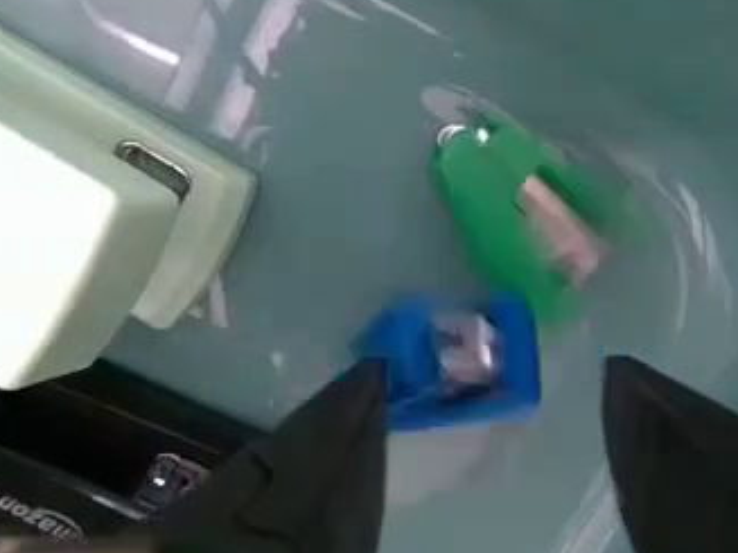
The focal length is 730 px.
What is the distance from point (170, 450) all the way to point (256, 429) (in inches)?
0.69

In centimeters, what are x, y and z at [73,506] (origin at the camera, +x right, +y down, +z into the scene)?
(-4.0, 3.1, 10.3)

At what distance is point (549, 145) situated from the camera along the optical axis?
13.1 cm

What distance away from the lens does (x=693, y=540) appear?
2.96 inches

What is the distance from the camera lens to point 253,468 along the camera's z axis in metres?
0.072

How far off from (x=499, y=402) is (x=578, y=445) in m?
0.034

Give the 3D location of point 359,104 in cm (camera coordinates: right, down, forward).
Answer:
(-0.1, -3.1, 13.2)

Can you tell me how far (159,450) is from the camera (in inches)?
5.20

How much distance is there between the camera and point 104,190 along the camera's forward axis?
0.084m

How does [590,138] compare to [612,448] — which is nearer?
[612,448]

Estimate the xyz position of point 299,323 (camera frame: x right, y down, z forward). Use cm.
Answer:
(-1.3, 0.9, 14.3)

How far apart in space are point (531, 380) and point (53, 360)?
76mm

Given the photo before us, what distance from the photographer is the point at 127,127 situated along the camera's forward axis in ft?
0.406

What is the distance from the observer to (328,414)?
0.085 meters

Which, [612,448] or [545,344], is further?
[545,344]

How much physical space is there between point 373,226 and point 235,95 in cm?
3.4

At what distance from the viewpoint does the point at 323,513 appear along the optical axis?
0.223 ft

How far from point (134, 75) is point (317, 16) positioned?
34 mm

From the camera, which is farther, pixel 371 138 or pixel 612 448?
pixel 371 138

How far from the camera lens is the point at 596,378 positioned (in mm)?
147
